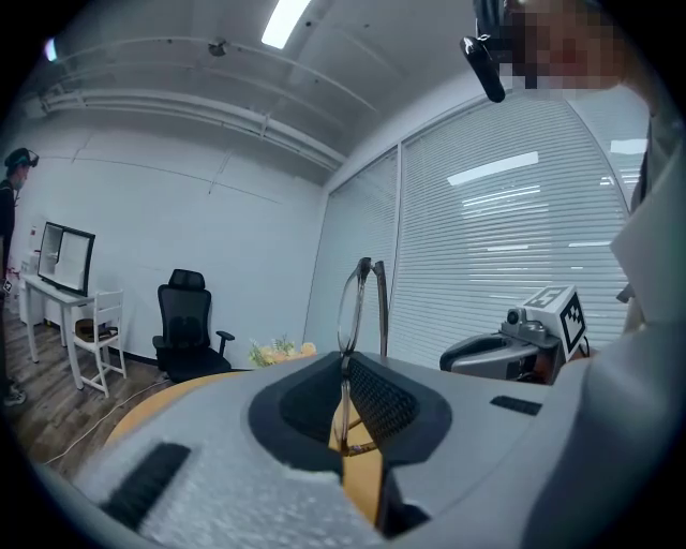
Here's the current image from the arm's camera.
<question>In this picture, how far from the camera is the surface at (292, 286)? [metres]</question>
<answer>about 1.860 m</answer>
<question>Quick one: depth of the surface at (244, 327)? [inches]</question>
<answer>about 62.5 in</answer>
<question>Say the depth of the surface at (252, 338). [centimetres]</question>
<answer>about 162.0 cm</answer>
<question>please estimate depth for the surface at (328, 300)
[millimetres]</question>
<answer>about 1443 mm</answer>
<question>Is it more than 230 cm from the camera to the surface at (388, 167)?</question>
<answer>no</answer>
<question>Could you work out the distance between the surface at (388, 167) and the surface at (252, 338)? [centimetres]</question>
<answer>about 215.3 cm</answer>
